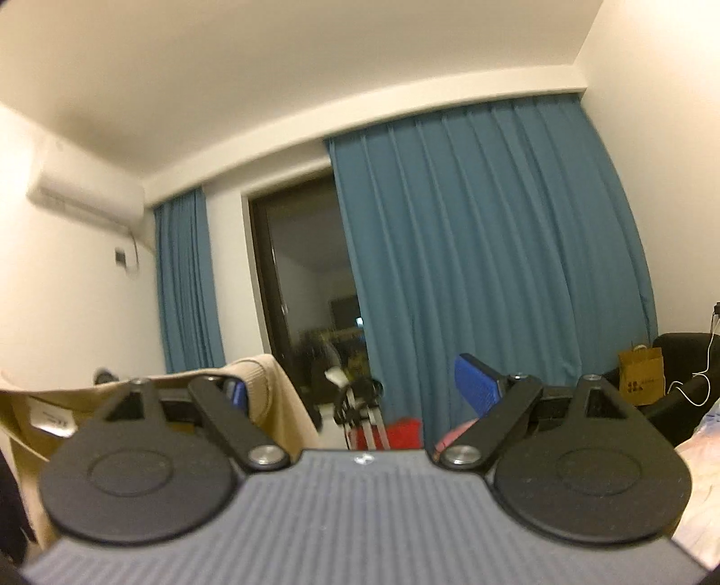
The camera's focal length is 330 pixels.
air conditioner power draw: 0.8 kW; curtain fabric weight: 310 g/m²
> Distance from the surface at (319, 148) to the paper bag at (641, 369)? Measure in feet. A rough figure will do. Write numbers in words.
eight feet
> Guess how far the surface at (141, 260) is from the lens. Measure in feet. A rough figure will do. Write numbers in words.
six feet
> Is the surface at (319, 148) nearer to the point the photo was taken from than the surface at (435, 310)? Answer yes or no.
no
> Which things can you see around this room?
There are curtains, a window, a wall-mounted air conditioner, a brown paper bag, a white cable, some bedding and part of a gripper.
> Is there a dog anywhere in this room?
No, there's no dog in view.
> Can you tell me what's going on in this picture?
It is a view from a gripper looking up across a white-walled room, with long curtains partly drawn over a dark window and an air conditioner high on the left wall.
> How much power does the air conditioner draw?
0.8 kW
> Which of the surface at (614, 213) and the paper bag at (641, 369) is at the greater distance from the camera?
the surface at (614, 213)
